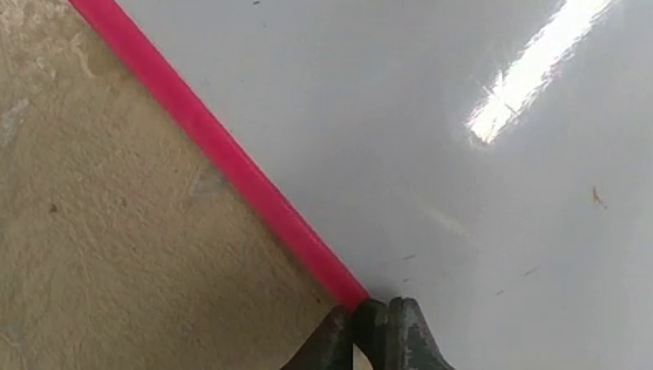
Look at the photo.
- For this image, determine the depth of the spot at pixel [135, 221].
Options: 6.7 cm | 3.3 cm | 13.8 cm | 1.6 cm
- 13.8 cm
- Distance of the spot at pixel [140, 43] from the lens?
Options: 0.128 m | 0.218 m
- 0.128 m
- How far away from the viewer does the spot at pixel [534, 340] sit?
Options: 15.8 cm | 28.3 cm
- 15.8 cm
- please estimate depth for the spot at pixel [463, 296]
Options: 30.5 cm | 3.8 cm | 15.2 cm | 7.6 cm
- 15.2 cm
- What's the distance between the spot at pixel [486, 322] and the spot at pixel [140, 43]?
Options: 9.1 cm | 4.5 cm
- 9.1 cm
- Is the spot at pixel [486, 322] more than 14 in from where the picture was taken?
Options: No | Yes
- No
